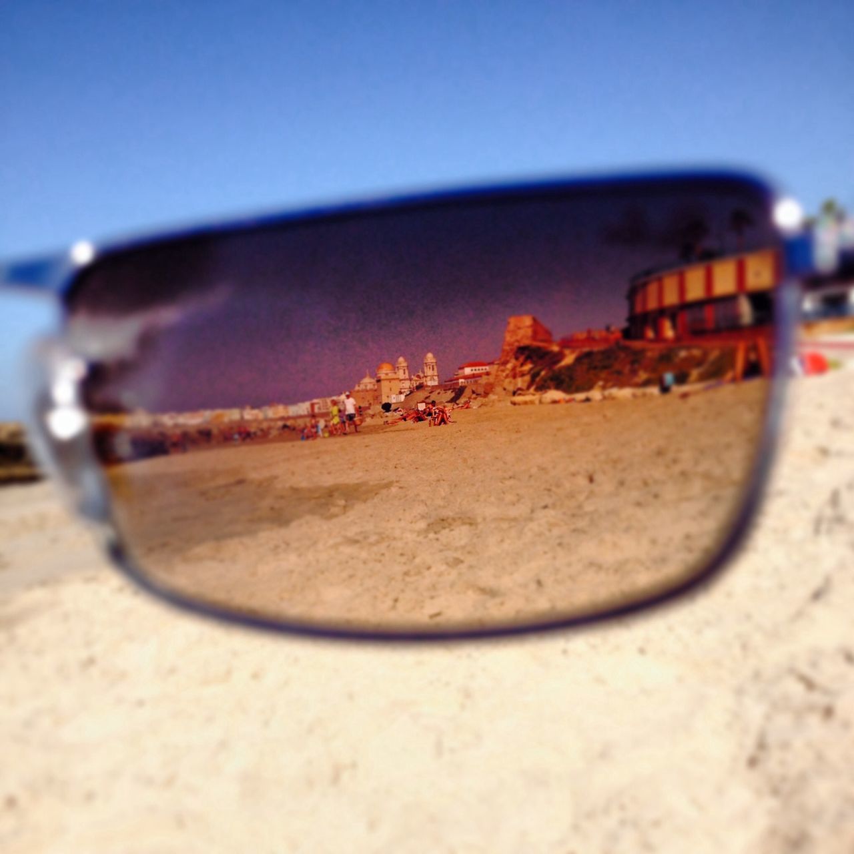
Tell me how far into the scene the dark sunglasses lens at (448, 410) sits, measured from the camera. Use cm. 7.4 cm
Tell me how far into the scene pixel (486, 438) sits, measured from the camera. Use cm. 7.6 cm
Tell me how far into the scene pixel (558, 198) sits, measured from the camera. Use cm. 7.0 cm
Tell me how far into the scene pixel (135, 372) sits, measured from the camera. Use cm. 7.5 cm
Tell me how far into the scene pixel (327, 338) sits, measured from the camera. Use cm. 7.6 cm
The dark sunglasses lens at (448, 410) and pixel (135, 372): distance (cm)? 2.7 cm
